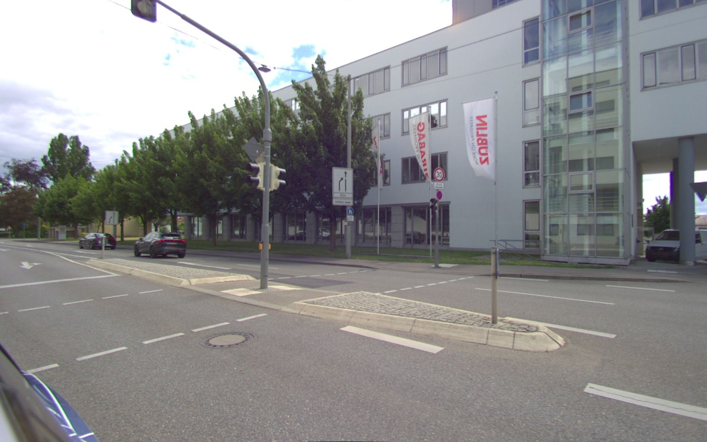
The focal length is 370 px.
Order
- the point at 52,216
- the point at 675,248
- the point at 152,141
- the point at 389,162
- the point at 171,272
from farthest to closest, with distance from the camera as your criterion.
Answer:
the point at 52,216, the point at 152,141, the point at 389,162, the point at 675,248, the point at 171,272

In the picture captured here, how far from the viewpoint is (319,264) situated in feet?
57.8

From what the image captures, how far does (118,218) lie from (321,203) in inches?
1316

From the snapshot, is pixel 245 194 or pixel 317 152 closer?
pixel 317 152

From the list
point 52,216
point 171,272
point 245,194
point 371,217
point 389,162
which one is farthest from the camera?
point 52,216

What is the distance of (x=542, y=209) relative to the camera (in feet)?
71.6

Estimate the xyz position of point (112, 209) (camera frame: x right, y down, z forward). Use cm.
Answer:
(-2955, -124, 4617)

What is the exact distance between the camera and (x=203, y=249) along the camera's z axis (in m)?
30.5

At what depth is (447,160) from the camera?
25.7 meters

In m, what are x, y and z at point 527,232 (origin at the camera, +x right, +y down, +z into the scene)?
(11.45, 0.80, 23.39)

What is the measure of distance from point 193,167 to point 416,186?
67.4ft

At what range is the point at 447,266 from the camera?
49.9 feet

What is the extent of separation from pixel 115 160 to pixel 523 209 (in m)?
43.9

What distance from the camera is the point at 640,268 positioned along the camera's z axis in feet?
45.3

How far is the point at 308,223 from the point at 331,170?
2236 centimetres

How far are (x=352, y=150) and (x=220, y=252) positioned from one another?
12730mm

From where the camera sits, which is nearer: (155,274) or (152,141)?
(155,274)

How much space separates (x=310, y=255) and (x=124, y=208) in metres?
30.0

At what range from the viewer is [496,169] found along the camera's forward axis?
699 inches

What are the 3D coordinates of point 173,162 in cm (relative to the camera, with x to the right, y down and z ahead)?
(-1619, -515, 3410)

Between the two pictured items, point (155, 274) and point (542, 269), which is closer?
point (155, 274)

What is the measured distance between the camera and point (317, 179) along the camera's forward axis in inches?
857

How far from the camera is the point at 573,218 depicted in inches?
674
